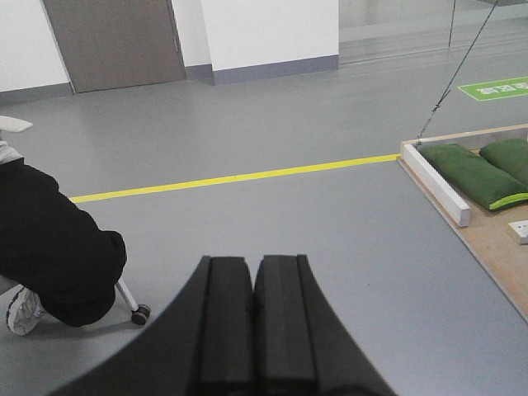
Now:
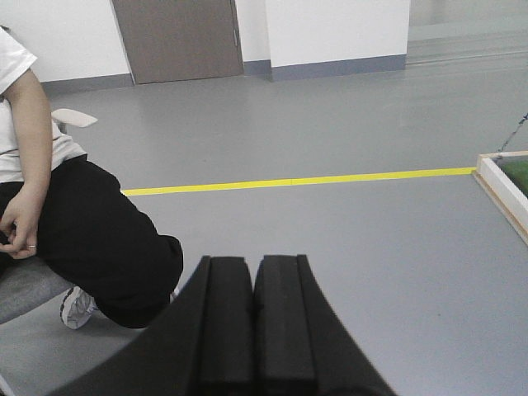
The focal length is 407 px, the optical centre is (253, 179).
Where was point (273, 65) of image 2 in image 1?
[214, 69]
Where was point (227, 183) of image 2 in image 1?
[173, 184]
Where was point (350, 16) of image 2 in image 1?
[284, 20]
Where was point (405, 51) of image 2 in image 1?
[337, 52]
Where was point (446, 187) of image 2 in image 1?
[375, 173]
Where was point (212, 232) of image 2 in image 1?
[159, 231]
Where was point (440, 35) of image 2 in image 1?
[368, 36]
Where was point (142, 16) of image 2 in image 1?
[78, 24]
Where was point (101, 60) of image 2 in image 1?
[38, 70]
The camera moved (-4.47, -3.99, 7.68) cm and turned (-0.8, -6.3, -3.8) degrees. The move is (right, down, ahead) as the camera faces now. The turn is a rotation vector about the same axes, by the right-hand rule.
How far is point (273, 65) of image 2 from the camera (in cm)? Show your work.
In image 1: (214, 69)
Lens distortion: small
With the camera's turn undone = (214, 69) rotated by (0.8, 6.3, 3.8) degrees = (266, 62)
Shift in x = 266 - 273 = -7 px, too small to triangulate
Depth ~ 295.2 cm
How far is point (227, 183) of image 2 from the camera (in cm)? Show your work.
In image 1: (173, 184)
Lens distortion: small
With the camera's turn undone = (173, 184) rotated by (0.8, 6.3, 3.8) degrees = (219, 175)
Shift in x = 219 - 227 = -8 px, too small to triangulate
Depth ~ 187.2 cm
